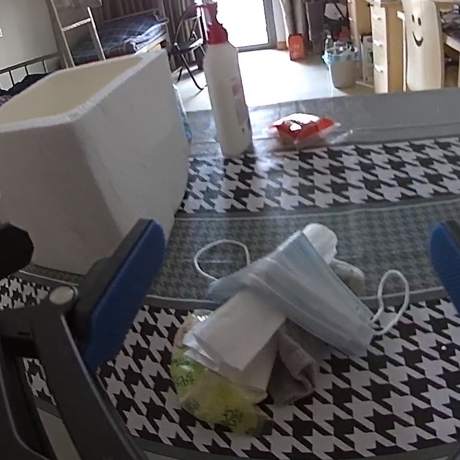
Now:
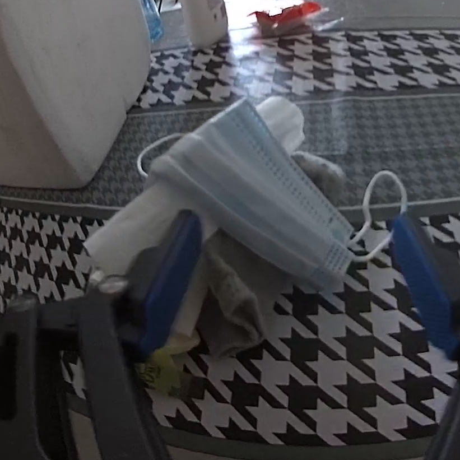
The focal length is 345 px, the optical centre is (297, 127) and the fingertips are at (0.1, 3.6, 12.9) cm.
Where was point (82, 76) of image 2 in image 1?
[143, 191]
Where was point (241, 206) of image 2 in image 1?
[304, 304]
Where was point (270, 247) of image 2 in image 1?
[322, 329]
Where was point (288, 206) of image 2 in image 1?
[333, 302]
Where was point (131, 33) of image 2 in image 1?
[178, 150]
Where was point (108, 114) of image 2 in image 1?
[164, 219]
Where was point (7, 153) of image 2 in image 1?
[78, 249]
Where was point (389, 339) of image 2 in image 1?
[400, 384]
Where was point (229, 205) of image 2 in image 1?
[296, 304]
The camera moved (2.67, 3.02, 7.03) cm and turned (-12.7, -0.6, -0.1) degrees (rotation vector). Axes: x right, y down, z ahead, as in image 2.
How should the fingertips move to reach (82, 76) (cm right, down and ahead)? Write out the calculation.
In image 1: (143, 191)
Lens distortion: too large to triangulate
Depth by eye: about 21.3 cm
Right of the camera: about -15.6 cm
Down from the camera: about -3.7 cm
From the fingertips = (right, down, depth) - fingertips = (-15.6, -3.7, 21.3) - (0.1, 3.6, 12.9) = (-15.7, -7.3, 8.4) cm
Between the fingers? no
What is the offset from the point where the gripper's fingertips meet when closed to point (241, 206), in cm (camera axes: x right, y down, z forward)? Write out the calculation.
In image 1: (304, 304)
Lens distortion: significant, but it mostly cancels in the depth
Corrected for the turn = (304, 304) rotated by (12.7, 0.6, 0.1) degrees = (307, 216)
Parallax in x = 307 - 241 = 66 px
Pixels from centre = 307 - 297 = 10 px
Depth = (focal length * move right - pixels from centre * move ahead) / parallax = (345 * 2.67 - 10 * 7.03) / 66 = (921.15 - 70.3) / 66 = 850.85 / 66 = 12.9 cm
Right of the camera = (x - centre x) * depth / focal length = (241 - 297) * 12.9 / 345 = -2.1 cm
Down from the camera = (y - centre y) * depth / focal length = (206 - 127) * 12.9 / 345 = 3.0 cm
From the fingertips = (right, down, depth) - fingertips = (-2.1, 3.0, 12.9) - (0.1, 3.6, 12.9) = (-2.2, -0.6, 0.0) cm
Between the fingers? maybe
